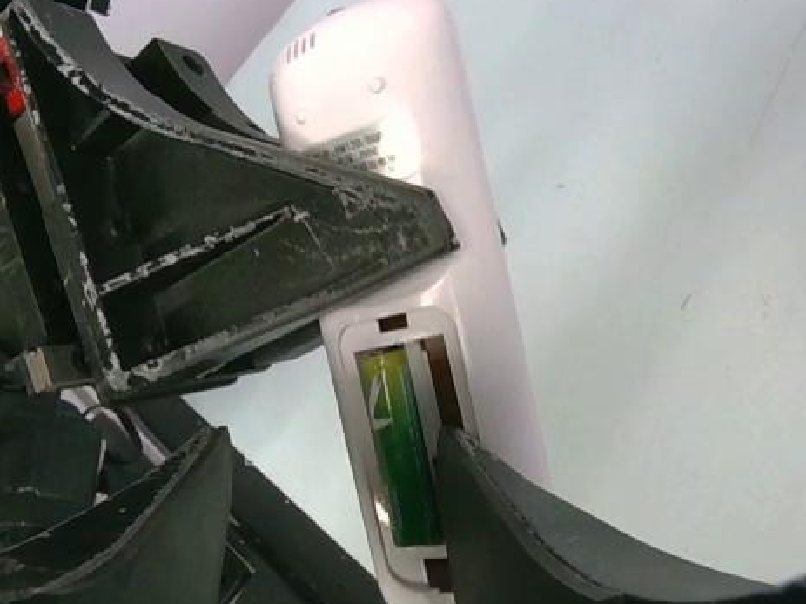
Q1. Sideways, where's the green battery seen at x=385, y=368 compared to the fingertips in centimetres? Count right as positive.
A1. 1.1

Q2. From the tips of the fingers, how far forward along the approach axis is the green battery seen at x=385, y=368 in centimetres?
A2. 1.4

